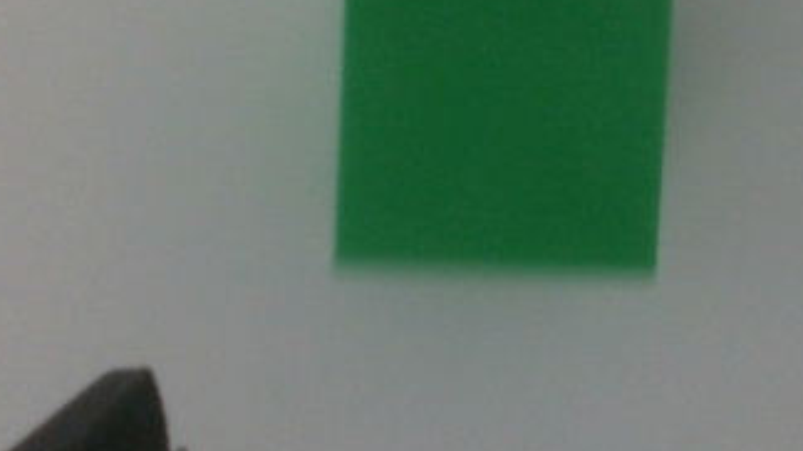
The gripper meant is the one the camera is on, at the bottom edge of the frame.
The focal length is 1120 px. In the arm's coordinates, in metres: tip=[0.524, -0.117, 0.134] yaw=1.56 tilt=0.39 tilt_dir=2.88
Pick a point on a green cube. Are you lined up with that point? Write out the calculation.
Green cube: pixel (504, 102)
Where the gripper would land: (464, 307)
Gap right in the picture ≈ 0.003 m
Gap up in the picture ≈ 0.036 m
Picture right, in the arm's axes = (cos(yaw), sin(yaw)) = (cos(1.56), sin(1.56)) = (0.011, 1.000)
Picture up, in the arm's axes = (-sin(yaw), cos(yaw)) = (-1.000, 0.011)
Move = gap right · picture right + gap up · picture up = 0.003 · (0.011, 1.000) + 0.036 · (-1.000, 0.011) = (-0.036, 0.003) m
New position = tip + move = (0.524, -0.117) + (-0.036, 0.003) = (0.488, -0.114) m
Distance to move = √((-0.036)² + 0.003²) = 0.036 m
Lined up (within 0.02 m)? 0.036 ≥ 0.02, so no
